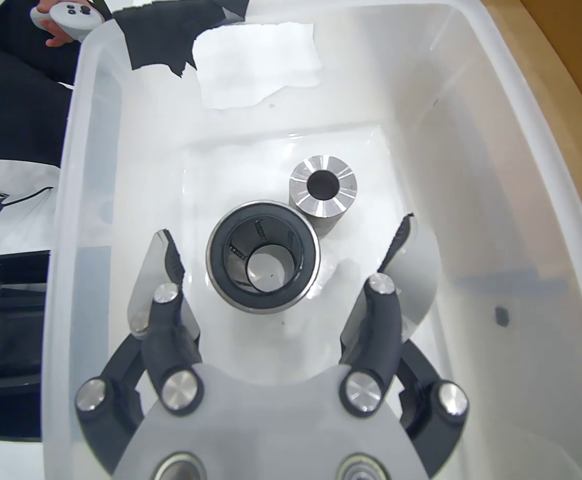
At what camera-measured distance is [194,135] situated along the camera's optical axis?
0.185 metres

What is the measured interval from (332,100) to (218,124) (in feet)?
0.284

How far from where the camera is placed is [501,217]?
110mm

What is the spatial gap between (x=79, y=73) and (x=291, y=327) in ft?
0.593

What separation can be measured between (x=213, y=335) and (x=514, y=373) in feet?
0.551

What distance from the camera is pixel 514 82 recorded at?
0.096 metres

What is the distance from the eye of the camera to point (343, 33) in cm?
12.0

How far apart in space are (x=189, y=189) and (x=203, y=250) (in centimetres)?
5.0

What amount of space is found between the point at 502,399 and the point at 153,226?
9.32 inches

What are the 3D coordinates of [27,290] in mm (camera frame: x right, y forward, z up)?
(-560, 475, -109)

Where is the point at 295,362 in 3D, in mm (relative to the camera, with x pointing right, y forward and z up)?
(2, 164, -80)

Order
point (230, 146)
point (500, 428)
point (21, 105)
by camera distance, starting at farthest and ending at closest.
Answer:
point (21, 105)
point (230, 146)
point (500, 428)

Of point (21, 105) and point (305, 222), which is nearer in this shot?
point (305, 222)

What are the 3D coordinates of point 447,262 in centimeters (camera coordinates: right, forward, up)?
(9.9, 15.6, -1.4)

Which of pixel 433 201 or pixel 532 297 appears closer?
pixel 532 297

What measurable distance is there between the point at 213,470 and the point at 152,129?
188mm

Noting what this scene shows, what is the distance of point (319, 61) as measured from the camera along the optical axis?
0.442ft

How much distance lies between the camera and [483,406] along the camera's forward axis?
5.49 inches

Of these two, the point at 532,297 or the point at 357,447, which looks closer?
the point at 357,447

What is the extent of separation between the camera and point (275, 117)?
178mm

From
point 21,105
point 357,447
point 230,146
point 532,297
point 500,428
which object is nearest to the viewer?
point 357,447

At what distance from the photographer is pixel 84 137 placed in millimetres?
97

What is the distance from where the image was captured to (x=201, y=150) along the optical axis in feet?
0.637
